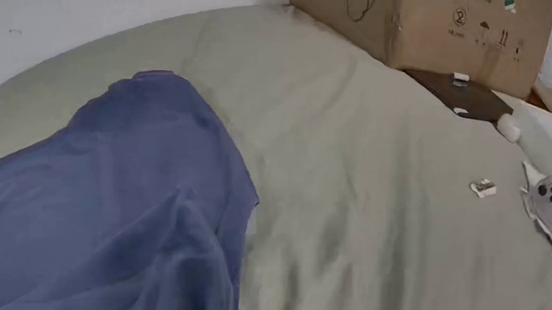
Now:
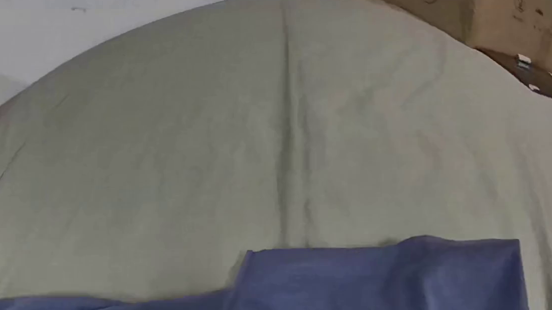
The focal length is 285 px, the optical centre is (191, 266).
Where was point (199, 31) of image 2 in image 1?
[113, 61]
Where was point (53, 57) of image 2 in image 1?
out of view
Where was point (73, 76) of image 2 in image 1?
[2, 104]
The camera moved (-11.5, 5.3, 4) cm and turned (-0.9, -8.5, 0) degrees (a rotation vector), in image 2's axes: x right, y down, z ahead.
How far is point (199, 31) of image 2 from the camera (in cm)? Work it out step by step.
Same point in image 1: (113, 61)
Lens distortion: too large to triangulate
Estimated depth ≈ 49.3 cm
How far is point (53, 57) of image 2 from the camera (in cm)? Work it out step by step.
Same point in image 1: out of view, so can't triangulate
Estimated depth ≈ 80.9 cm
